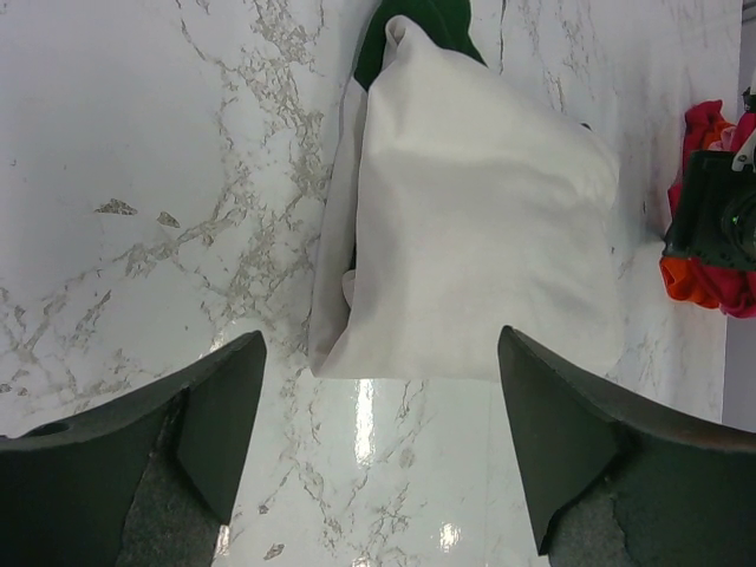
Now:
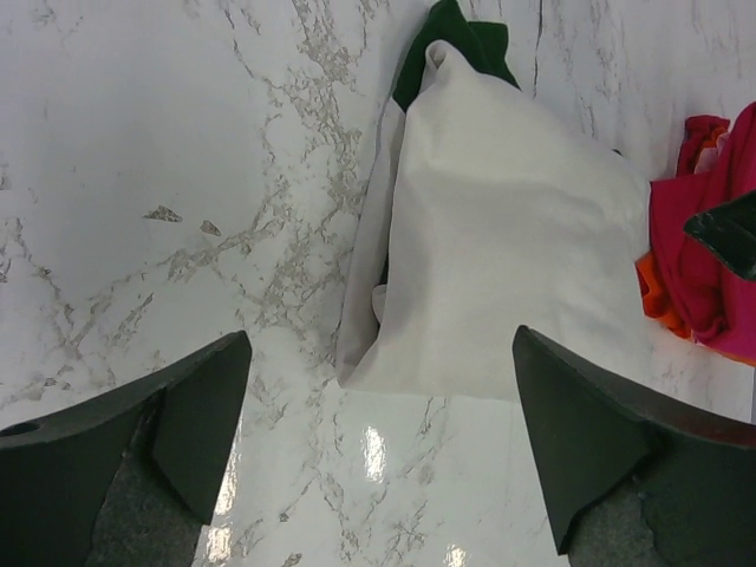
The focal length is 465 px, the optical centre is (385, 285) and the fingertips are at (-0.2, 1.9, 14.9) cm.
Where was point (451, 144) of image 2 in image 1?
[415, 123]
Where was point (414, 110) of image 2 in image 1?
[375, 89]
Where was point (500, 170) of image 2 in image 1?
[467, 149]
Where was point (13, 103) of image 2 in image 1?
out of view
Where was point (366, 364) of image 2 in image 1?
[339, 351]
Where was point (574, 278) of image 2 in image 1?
[547, 255]
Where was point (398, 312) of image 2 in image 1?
[368, 297]
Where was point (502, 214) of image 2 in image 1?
[471, 193]
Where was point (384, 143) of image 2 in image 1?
[347, 124]
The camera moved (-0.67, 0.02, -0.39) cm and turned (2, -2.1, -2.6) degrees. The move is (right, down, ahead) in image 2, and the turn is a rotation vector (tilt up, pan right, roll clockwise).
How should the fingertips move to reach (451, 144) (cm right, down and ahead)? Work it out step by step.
Match in image 1: (415, 123)
Lens distortion: small
With the camera's turn undone = (415, 123) rotated by (-2, 2.1, 2.6) degrees = (439, 142)
Parallax in x = 439 − 451 = -12 px
Pixels from centre = 439 − 385 = 54 px
Depth = (focal length × move right − pixels from centre × move ahead) / parallax = (465 × (-0.67) − 54 × (-0.39)) / (-12) = (-311.55 − (-21.06)) / (-12) = -290.49 / (-12) = 24.2 cm
Right of the camera = (x − centre x) × depth / focal length = (451 − 385) × 24.2 / 465 = 3.4 cm
Down from the camera = (y − centre y) × depth / focal length = (144 − 285) × 24.2 / 465 = -7.3 cm
Offset = (right, down, depth) − fingertips = (3.4, -7.3, 24.2) − (-0.2, 1.9, 14.9) = (3.6, -9.2, 9.3) cm
Between the fingers? no
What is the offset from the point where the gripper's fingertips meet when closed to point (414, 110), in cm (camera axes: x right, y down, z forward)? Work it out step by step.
Match in image 1: (375, 89)
Lens distortion: small, but there's too little parallax to triangulate reliably
Depth ≈ 24.0 cm
Right of the camera = (x − centre x) × depth / focal length = (414 − 385) × 24.0 / 465 = 1.5 cm
Down from the camera = (y − centre y) × depth / focal length = (110 − 285) × 24.0 / 465 = -9.0 cm
Offset = (right, down, depth) − fingertips = (1.5, -9.0, 24.0) − (-0.2, 1.9, 14.9) = (1.7, -10.9, 9.1) cm
Between the fingers? no
